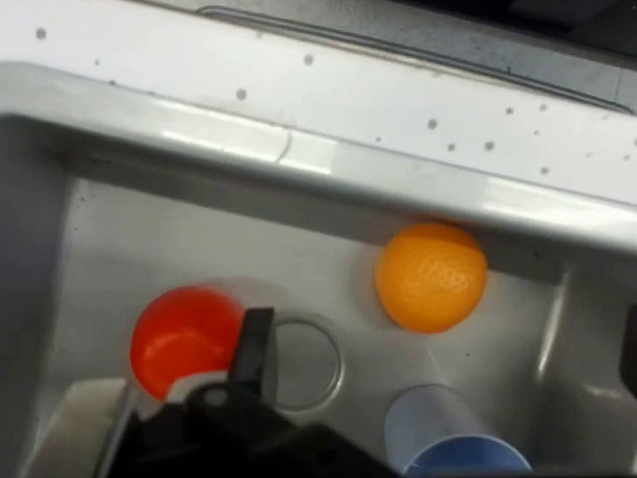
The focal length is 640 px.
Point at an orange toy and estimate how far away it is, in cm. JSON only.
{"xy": [430, 274], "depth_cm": 23.2}
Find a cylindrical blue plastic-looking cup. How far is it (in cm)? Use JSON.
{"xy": [442, 445], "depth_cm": 20.5}
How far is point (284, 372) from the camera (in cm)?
26.6
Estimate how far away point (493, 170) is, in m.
0.195
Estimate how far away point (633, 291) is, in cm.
22.0
